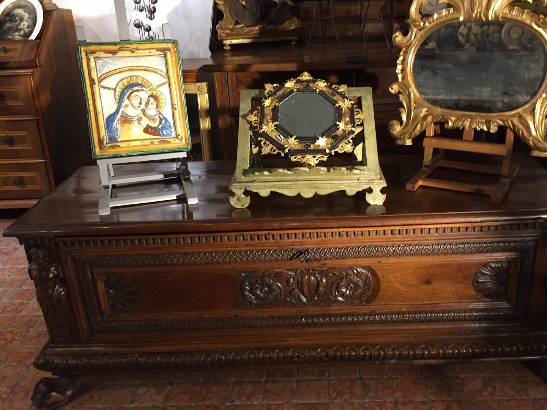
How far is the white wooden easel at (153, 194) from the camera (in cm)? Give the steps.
Edge pixels: (98, 199), (195, 189)
Physical span ≈ 37.2 cm
Span in pixels = √((195 − 98)² + (199 − 189)²) = 98 px
Focal length ≈ 530 px
Depth = focal length × physical span / span in pixels = 530 × 37.2 / 98 = 201.2 cm
